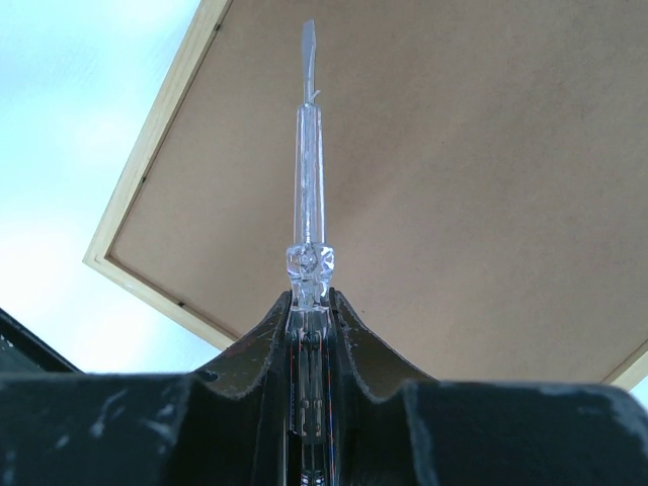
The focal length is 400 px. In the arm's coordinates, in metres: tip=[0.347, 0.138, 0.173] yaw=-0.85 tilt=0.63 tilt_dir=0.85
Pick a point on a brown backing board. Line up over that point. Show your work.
Brown backing board: at (487, 142)
Where the gripper would land: (335, 222)
Error right in the image ≈ 0.102 m
Error up in the image ≈ 0.059 m
Image right, in the arm's axes = (cos(yaw), sin(yaw)) = (cos(-0.85), sin(-0.85)) = (0.660, -0.751)
Image up, in the arm's axes = (-sin(yaw), cos(yaw)) = (0.751, 0.660)
Move = error right × image right + error up × image up = 0.102 × (0.660, -0.751) + 0.059 × (0.751, 0.660) = (0.112, -0.038) m
Goal = tip + move = (0.347, 0.138) + (0.112, -0.038) = (0.459, 0.100) m
Distance to move = √(0.112² + (-0.038)²) = 0.118 m
Lined up already (within 0.02 m)? 0.118 ≥ 0.02, so no
